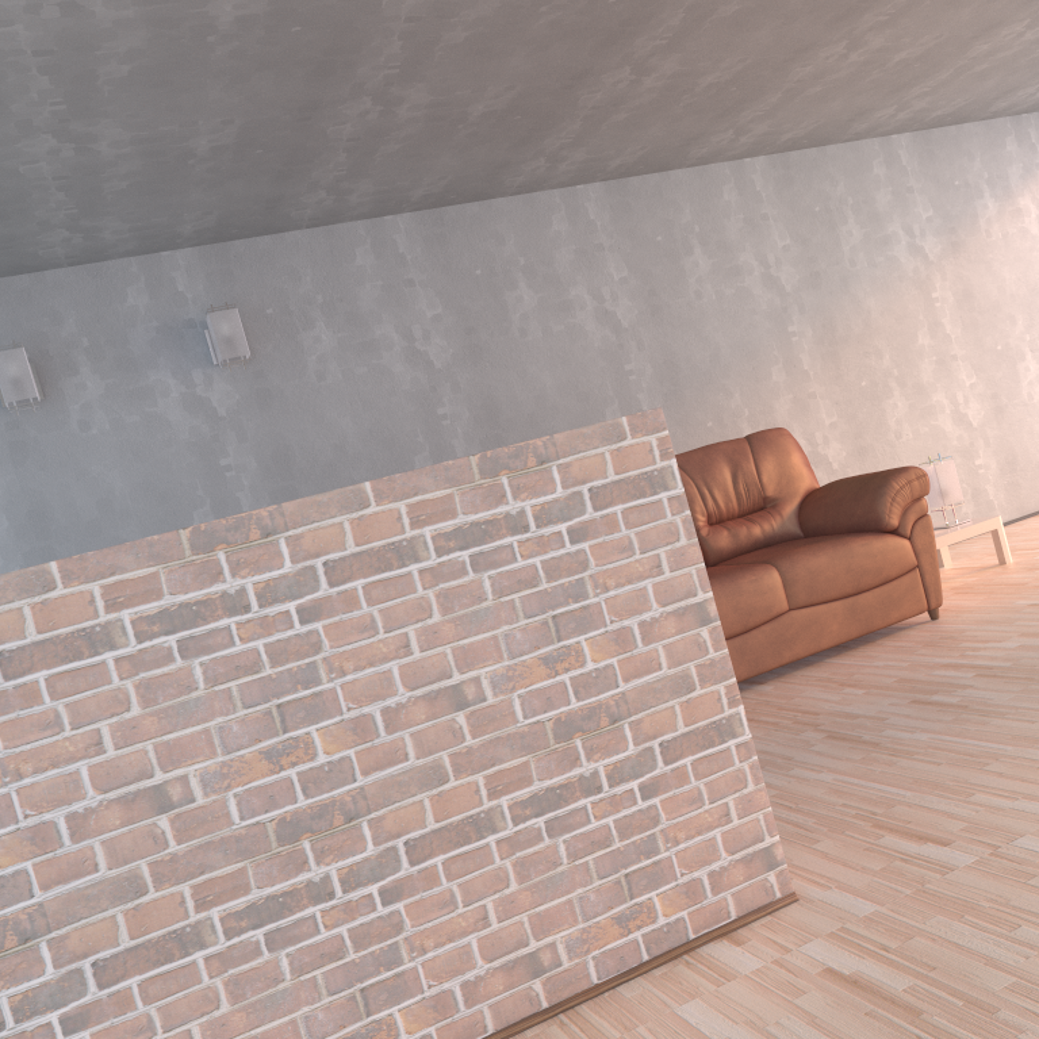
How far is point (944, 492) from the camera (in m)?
6.04
